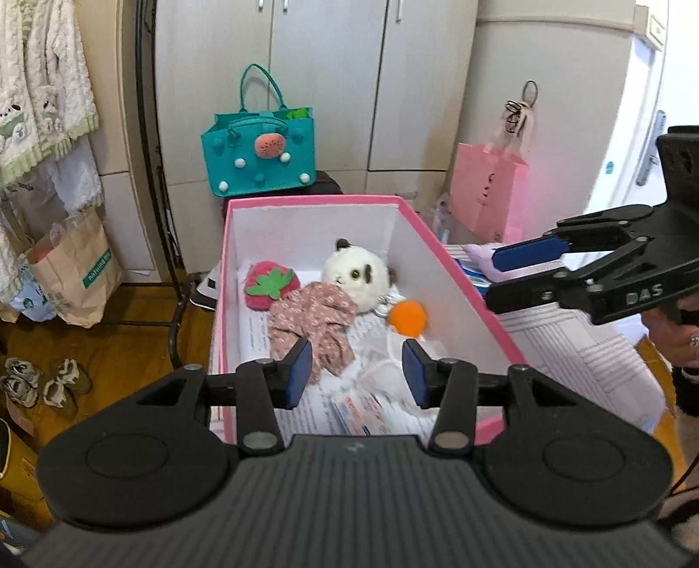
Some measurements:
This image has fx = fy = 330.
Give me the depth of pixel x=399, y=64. roughly 915 mm
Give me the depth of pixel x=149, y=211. roughly 1102 mm
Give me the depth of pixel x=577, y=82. roughly 571 mm
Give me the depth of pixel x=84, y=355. roughly 904 mm
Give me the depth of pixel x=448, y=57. roughly 935 mm
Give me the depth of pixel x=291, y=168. roughly 850 mm
